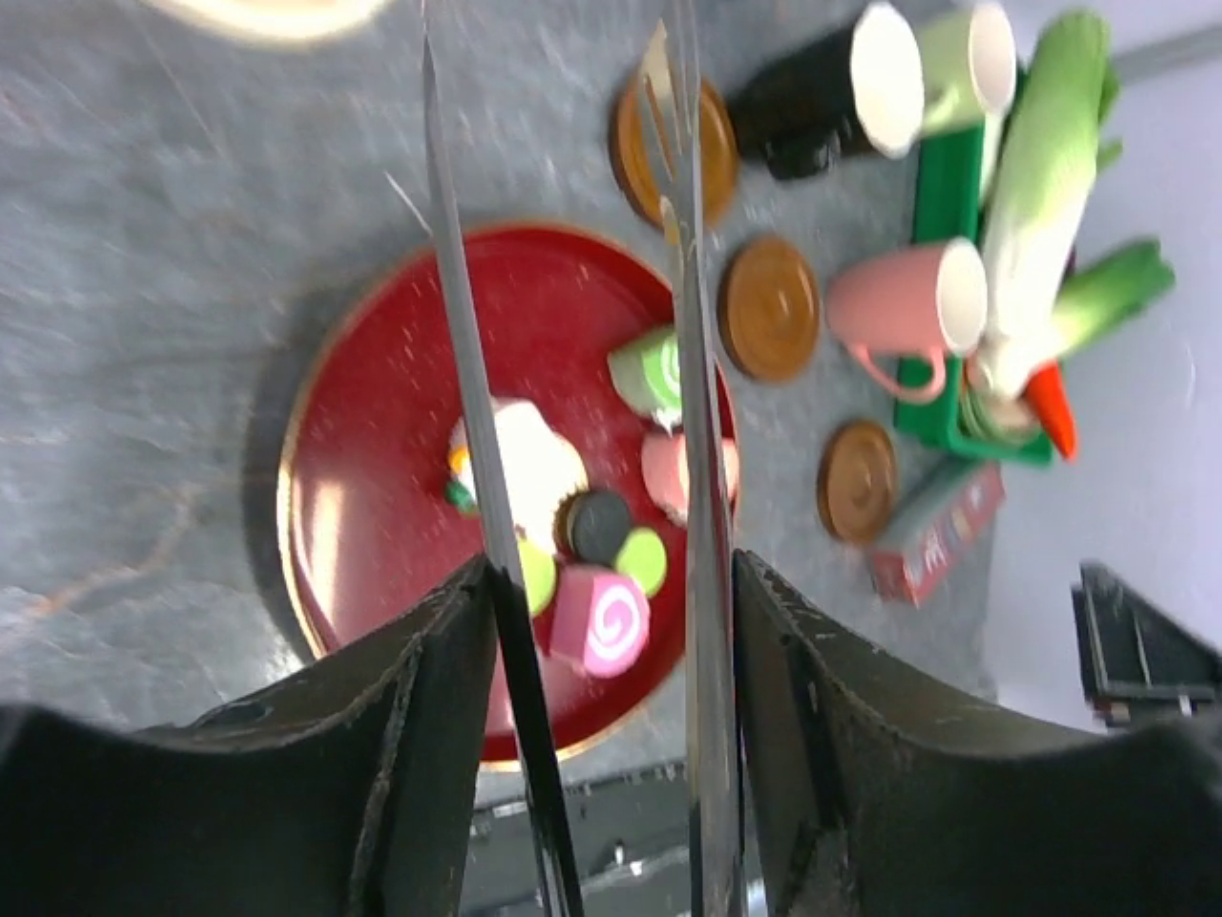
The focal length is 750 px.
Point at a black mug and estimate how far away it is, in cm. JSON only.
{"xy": [837, 100], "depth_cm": 44.5}
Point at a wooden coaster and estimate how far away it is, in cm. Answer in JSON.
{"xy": [770, 295], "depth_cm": 55.7}
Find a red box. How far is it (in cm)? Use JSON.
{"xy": [944, 516], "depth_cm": 69.3}
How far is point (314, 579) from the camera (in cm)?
35.4
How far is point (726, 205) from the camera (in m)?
0.519
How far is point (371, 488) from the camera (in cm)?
37.1
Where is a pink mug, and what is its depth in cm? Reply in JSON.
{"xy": [913, 300], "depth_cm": 54.8}
